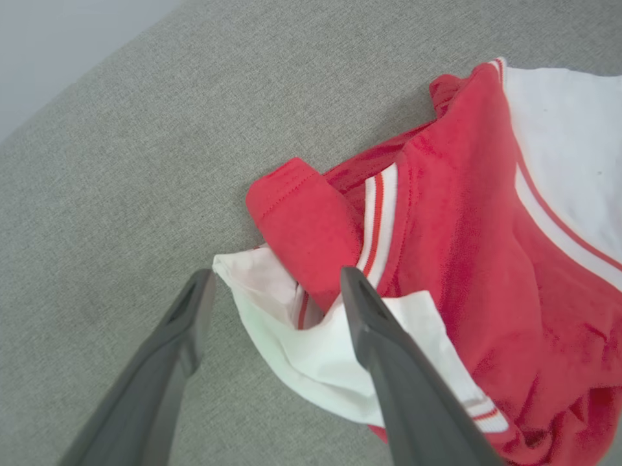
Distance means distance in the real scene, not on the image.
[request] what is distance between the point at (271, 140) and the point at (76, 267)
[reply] Measured in 3D, the distance from the point at (271, 140) to the point at (76, 267) is 16.1 cm.
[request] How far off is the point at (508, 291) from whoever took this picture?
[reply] The photo places the point at (508, 291) at a depth of 14.9 cm.
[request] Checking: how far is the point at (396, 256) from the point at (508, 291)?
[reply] The point at (396, 256) and the point at (508, 291) sit about 5.1 cm from each other.
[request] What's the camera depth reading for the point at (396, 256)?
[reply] Seen from the camera, the point at (396, 256) lies at a depth of 15.7 cm.
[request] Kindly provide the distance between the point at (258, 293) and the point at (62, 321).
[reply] The estimated distance from the point at (62, 321) to the point at (258, 293) is 14.2 cm.
